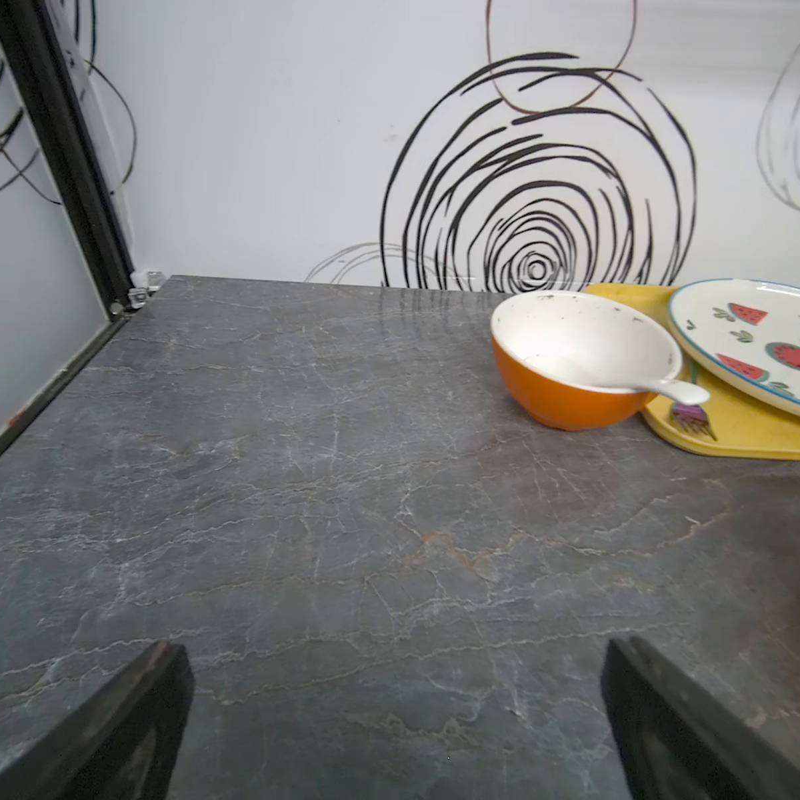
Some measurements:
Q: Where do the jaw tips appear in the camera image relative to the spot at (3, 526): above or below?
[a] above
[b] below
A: b
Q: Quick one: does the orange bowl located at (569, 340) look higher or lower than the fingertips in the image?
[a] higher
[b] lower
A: a
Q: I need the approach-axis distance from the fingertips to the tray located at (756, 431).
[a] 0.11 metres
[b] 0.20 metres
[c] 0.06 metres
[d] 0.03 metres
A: b
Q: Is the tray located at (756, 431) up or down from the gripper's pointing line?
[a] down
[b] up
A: a
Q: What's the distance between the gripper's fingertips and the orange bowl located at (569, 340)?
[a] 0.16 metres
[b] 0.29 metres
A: b
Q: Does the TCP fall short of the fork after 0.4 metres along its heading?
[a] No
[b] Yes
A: a
